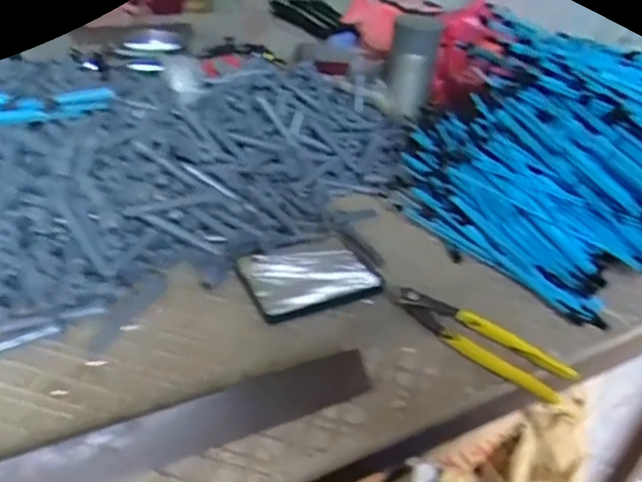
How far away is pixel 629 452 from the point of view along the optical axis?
91.1 centimetres

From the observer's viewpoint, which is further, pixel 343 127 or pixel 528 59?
pixel 343 127

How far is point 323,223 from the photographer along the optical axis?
60.5 centimetres

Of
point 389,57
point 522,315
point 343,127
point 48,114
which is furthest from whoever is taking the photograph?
point 389,57

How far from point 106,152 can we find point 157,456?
311mm

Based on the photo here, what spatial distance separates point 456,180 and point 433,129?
0.262ft

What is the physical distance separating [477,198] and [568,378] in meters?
0.244

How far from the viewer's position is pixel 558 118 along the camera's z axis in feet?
1.960

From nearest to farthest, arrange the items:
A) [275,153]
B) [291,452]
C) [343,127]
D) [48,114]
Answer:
[291,452]
[48,114]
[275,153]
[343,127]

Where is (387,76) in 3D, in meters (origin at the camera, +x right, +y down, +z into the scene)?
(0.102, -0.255, 0.865)

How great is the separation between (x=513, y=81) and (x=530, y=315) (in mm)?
306

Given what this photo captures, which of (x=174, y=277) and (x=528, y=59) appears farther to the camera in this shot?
(x=528, y=59)

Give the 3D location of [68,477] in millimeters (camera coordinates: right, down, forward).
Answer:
(-161, 151, 353)

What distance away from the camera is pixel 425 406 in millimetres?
444

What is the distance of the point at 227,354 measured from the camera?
0.464m

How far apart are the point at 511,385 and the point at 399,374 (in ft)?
0.299

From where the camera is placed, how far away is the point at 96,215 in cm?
52.7

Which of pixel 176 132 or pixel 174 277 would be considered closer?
pixel 174 277

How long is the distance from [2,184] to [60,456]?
0.291 meters

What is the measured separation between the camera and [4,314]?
46.3 centimetres

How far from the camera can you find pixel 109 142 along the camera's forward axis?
1.876ft

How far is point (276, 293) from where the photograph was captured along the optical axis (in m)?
0.539

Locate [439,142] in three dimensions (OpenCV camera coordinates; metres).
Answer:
(0.147, -0.122, 0.688)
